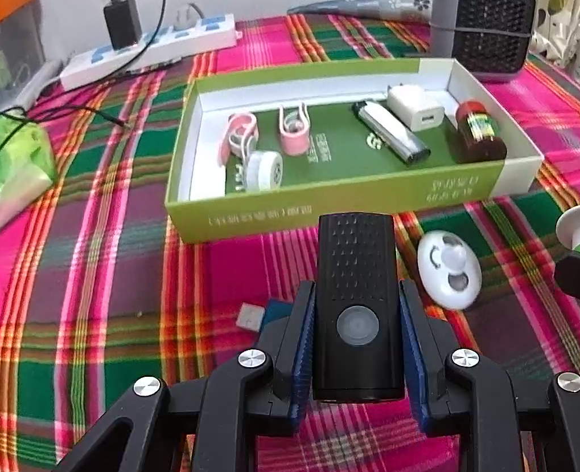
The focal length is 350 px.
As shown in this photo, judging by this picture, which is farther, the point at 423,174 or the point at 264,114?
the point at 264,114

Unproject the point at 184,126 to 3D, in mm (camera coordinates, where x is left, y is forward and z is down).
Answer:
(77, 234, -75)

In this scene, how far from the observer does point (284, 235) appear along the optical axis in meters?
0.208

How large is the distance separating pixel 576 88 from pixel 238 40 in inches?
17.88

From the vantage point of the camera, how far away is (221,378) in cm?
7.8

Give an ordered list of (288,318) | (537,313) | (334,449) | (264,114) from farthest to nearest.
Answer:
(264,114) > (537,313) > (334,449) > (288,318)

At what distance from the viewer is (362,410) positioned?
0.470 feet

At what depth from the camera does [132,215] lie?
228mm

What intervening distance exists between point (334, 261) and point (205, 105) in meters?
0.227

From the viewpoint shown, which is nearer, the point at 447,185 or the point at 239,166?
the point at 447,185

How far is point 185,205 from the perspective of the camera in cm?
18.1

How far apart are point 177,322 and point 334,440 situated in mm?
98

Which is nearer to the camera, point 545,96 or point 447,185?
point 447,185

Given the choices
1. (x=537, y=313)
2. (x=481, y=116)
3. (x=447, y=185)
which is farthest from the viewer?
(x=481, y=116)

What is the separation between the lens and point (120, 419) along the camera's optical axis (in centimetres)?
6.3

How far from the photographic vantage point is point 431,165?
0.232 m

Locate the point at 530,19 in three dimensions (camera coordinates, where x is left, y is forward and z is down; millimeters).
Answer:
(-234, 239, -216)

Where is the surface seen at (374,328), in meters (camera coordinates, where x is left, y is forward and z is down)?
(-0.025, 0.101, 0.028)

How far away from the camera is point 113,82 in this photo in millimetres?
369

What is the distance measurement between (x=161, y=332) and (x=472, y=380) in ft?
0.508

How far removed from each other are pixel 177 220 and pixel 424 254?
0.435 feet

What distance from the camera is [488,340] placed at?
0.153m
